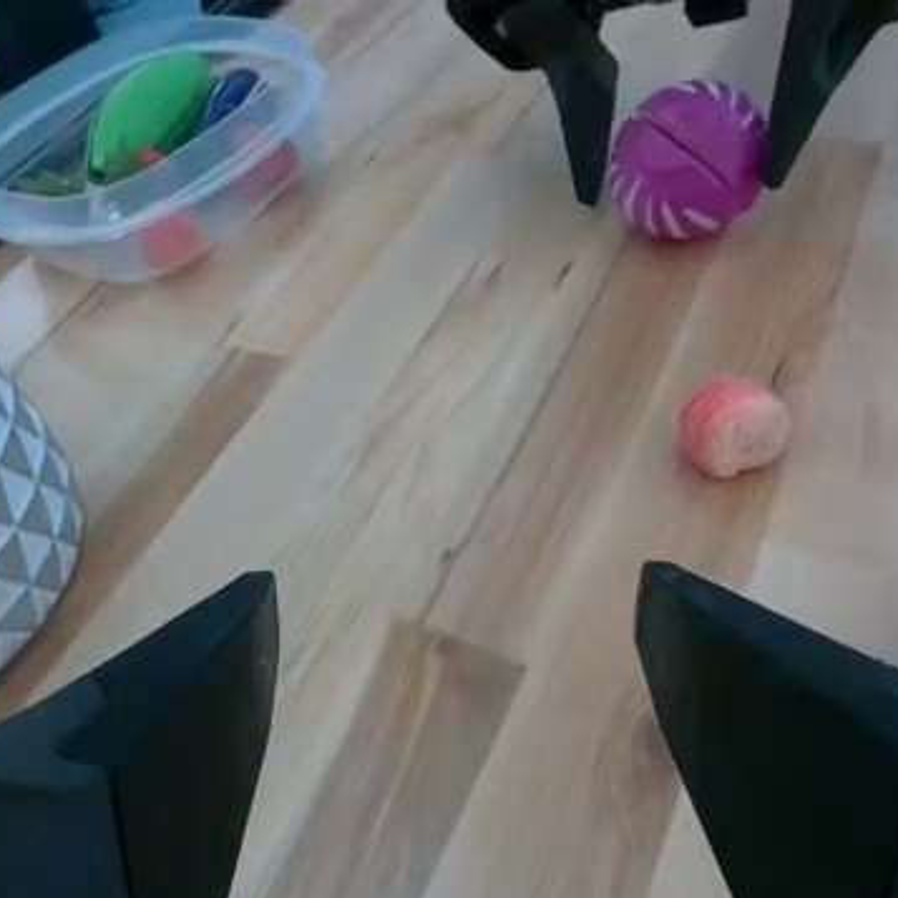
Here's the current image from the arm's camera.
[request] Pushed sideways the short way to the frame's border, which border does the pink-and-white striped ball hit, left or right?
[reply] right
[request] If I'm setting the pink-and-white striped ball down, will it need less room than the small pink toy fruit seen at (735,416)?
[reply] no
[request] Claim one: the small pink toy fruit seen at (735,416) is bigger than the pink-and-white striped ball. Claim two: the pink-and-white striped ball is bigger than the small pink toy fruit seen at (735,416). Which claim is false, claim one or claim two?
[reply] claim one
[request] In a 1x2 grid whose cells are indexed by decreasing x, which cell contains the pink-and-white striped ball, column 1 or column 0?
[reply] column 0
